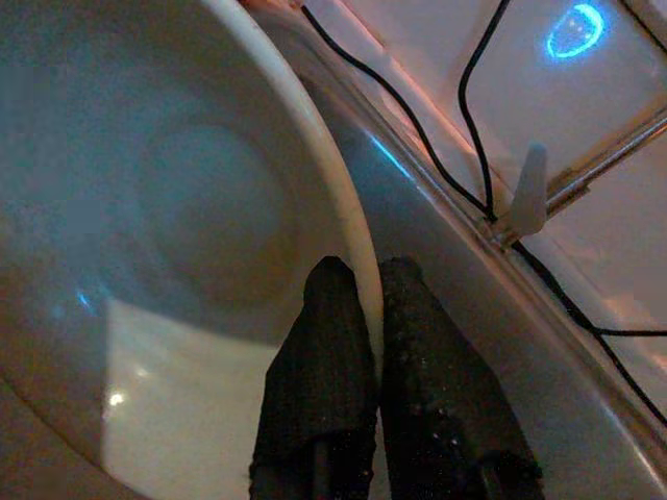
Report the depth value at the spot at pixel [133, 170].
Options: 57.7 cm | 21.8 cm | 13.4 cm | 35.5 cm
13.4 cm
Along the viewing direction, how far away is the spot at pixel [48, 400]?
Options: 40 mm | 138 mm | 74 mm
138 mm
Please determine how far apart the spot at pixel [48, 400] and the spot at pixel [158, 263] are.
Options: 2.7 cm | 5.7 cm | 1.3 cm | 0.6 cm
5.7 cm
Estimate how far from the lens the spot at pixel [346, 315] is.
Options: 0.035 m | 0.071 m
0.071 m
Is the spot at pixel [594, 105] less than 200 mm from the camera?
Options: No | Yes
No
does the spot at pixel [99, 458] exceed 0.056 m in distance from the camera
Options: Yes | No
Yes
